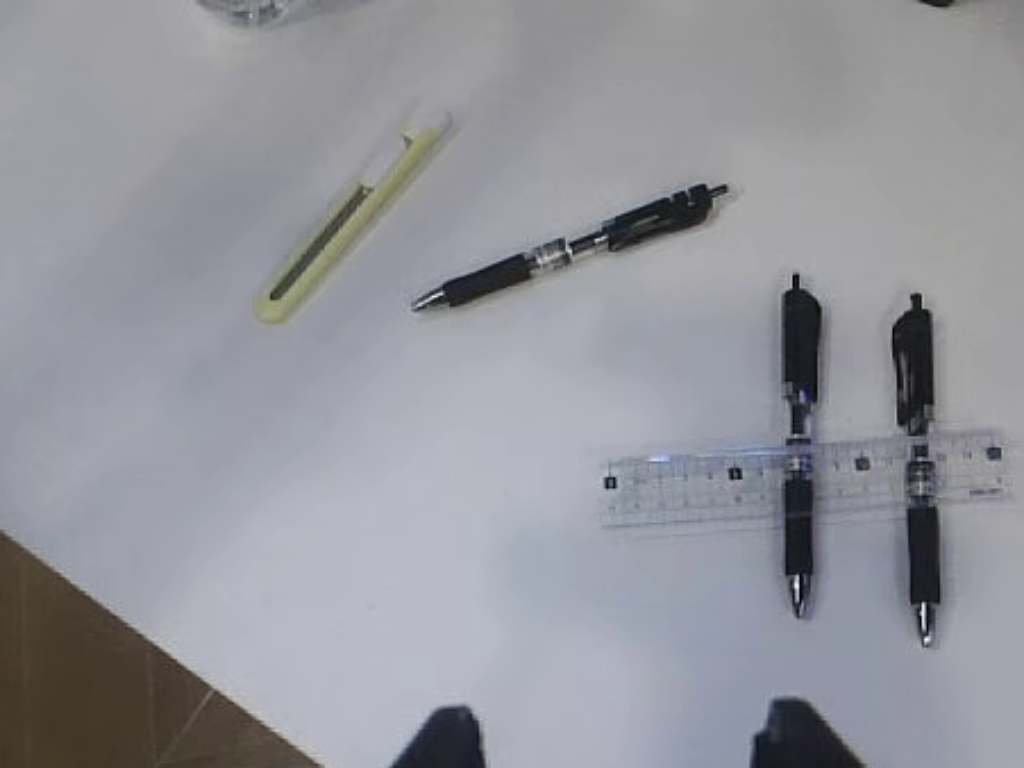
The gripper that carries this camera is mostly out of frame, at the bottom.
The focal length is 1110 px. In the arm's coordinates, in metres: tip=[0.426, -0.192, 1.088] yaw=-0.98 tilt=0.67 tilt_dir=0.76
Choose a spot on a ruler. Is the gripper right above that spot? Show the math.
Ruler: pixel (684, 485)
Spot straight below the gripper: (698, 754)
Offset right in the picture ≈ -0.003 m
Offset up in the picture ≈ 0.105 m
Picture right, in the arm's axes = (cos(yaw), sin(yaw)) = (cos(-0.98), sin(-0.98)) = (0.557, -0.830)
Picture up, in the arm's axes = (-sin(yaw), cos(yaw)) = (0.830, 0.557)
Move = offset right × picture right + offset up × picture up = -0.003 × (0.557, -0.830) + 0.105 × (0.830, 0.557) = (0.085, 0.061) m
Target = tip + move = (0.426, -0.192) + (0.085, 0.061) = (0.511, -0.131) m
Length of the move = √(0.085² + 0.061²) = 0.105 m
Lined up (within 0.02 m)? 0.105 ≥ 0.02, so no
